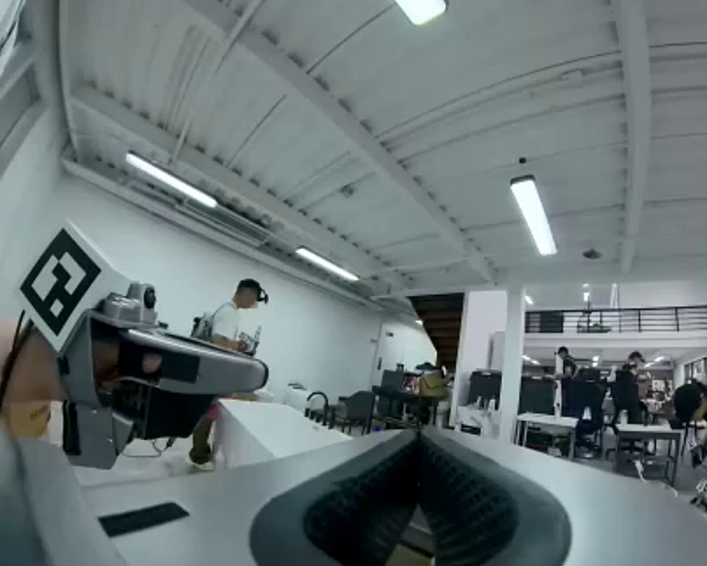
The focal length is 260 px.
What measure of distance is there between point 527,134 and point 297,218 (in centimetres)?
306.1

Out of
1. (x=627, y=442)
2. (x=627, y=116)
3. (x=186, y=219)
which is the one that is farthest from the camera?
(x=186, y=219)

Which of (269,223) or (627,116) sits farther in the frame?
(269,223)

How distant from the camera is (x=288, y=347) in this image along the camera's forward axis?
540.9cm

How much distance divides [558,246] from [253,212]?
452.2 centimetres

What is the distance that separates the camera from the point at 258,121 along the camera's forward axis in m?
2.394

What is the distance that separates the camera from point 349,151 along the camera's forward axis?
249.4 centimetres

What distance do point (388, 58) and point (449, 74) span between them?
1.414ft

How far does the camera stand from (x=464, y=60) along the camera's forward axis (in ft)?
4.395

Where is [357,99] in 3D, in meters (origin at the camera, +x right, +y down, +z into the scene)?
(-0.032, -1.459, 1.914)

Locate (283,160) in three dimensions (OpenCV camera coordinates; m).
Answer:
(-0.810, -1.345, 2.869)

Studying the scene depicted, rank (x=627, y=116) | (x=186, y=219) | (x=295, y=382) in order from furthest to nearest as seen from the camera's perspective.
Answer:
(x=295, y=382) → (x=186, y=219) → (x=627, y=116)

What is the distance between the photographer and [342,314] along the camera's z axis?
621.0 centimetres

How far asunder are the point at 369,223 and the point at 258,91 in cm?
211.2

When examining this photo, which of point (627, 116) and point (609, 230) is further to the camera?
point (609, 230)

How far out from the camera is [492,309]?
4996mm

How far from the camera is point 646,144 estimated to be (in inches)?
40.47

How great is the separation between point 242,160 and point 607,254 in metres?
4.811

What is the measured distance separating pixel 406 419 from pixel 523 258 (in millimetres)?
3330

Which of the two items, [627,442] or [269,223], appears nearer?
[627,442]

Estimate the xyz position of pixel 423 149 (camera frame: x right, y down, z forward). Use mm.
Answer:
(583, -1206, 2191)

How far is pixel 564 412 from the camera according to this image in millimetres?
2647

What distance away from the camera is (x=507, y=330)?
3515 millimetres
